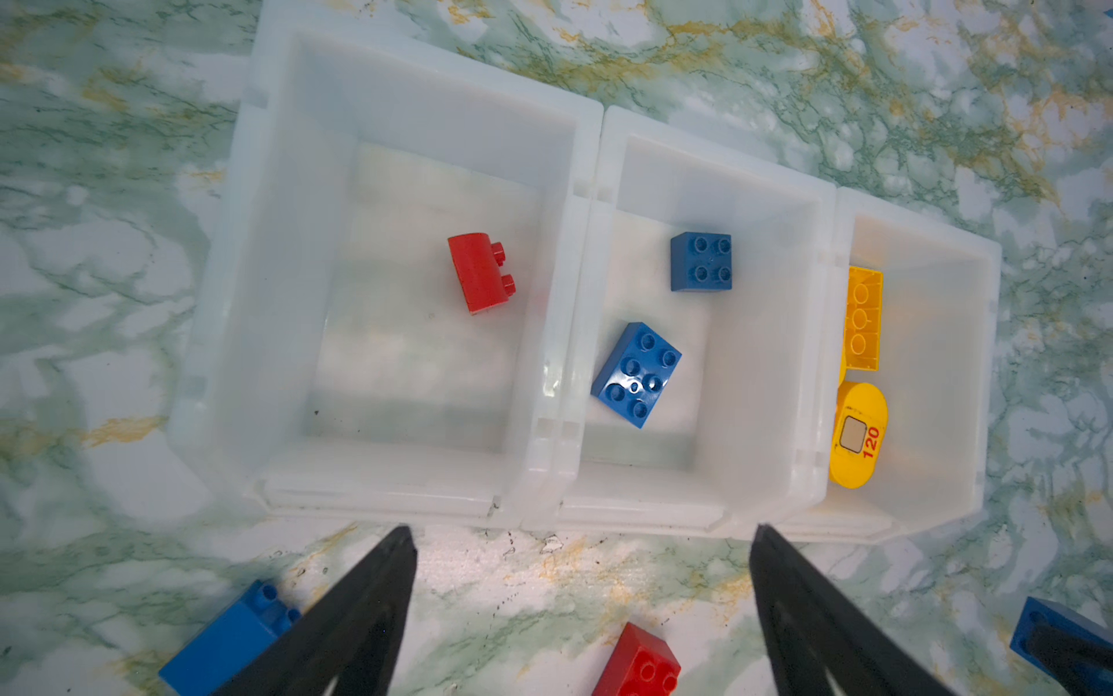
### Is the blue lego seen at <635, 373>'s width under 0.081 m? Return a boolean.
true

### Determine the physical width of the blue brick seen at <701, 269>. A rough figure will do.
0.04 m

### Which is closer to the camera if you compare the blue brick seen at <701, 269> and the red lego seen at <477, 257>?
the red lego

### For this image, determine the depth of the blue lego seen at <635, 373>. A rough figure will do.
0.22 m

